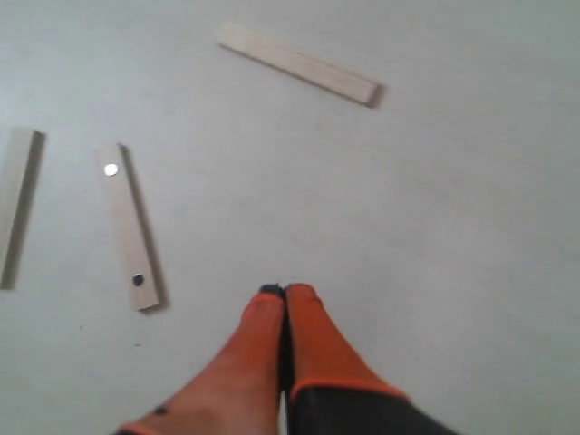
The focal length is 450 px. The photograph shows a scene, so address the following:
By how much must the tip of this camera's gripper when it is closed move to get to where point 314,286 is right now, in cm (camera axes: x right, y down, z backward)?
(1.7, 2.2, -15.2)

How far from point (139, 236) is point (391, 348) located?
17.2 cm

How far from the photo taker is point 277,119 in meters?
0.295

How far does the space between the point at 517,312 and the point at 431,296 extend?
46 millimetres

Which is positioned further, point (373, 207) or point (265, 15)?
point (265, 15)

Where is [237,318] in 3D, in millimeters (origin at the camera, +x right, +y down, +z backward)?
(-31, 74, -275)

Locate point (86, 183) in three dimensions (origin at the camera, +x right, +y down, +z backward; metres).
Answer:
(-0.137, -0.010, -0.305)

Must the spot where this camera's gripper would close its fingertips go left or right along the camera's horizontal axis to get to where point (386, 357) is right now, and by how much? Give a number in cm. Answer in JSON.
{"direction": "right", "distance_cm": 5.7}

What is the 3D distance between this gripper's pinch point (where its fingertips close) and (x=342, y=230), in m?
0.160

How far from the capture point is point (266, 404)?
65 millimetres

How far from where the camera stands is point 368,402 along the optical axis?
67 millimetres

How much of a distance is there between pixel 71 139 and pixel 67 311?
0.381 feet

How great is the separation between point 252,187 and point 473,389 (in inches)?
6.85

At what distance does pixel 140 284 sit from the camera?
286 millimetres

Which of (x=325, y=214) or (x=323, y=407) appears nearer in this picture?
(x=323, y=407)

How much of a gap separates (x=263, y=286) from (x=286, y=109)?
11.6 cm

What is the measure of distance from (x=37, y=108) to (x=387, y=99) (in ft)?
0.800

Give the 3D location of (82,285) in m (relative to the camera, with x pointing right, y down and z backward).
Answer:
(-0.134, 0.057, -0.292)

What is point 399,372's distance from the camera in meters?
0.258

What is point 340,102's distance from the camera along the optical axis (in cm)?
29.0

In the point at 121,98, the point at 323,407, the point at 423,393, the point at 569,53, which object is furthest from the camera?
the point at 121,98

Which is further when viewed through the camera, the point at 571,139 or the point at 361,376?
the point at 571,139

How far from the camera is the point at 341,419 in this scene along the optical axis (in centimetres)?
6.2

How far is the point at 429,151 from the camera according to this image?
278 mm

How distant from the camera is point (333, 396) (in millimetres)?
69

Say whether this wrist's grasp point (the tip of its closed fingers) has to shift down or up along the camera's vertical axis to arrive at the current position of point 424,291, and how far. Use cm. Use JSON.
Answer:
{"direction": "down", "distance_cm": 2.3}

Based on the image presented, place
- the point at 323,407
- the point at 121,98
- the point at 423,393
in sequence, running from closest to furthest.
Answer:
the point at 323,407 < the point at 423,393 < the point at 121,98
